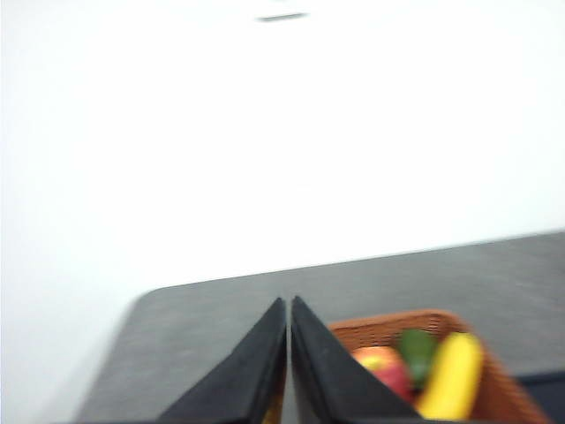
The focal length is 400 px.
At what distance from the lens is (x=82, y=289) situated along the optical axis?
2.534 feet

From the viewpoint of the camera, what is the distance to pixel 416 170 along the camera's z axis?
2.530ft

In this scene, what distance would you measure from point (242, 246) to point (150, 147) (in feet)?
0.81

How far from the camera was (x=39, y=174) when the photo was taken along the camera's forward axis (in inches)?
27.24

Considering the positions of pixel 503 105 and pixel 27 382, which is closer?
pixel 503 105

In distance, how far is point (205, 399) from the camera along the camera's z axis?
7.2 centimetres

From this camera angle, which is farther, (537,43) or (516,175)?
(516,175)

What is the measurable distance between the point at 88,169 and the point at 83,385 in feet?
1.54

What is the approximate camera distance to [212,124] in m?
0.70

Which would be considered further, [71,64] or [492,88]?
[492,88]

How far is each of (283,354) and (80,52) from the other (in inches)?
27.10

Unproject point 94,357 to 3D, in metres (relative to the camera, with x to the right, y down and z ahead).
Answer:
(-0.398, 0.297, 0.827)

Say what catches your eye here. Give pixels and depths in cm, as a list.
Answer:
- banana (452,375): 43.9 cm
- red fruit (380,364): 44.3 cm
- basket (388,326): 53.2 cm

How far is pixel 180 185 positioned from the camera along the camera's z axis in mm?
728

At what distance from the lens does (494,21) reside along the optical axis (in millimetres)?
693

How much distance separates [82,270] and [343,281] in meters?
0.49

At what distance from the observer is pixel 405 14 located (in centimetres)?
67.1

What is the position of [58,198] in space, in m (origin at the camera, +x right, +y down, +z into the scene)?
(-0.406, -0.025, 0.710)
